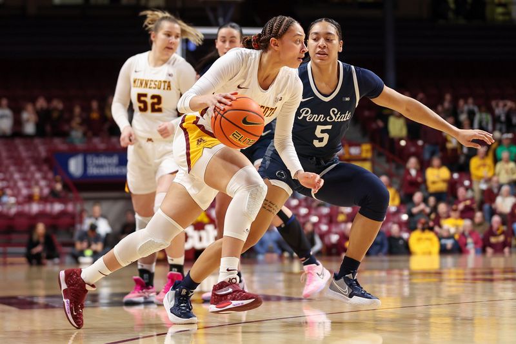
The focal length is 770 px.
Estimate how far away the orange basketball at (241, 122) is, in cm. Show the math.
Edge pixels: (237, 94), (237, 149)
Real size ≈ 30.8 cm
Apparent size = 149 - 94 = 55 px
Distance = focal length · real size / apparent size = 770 · 30.8 / 55 = 431.2 cm
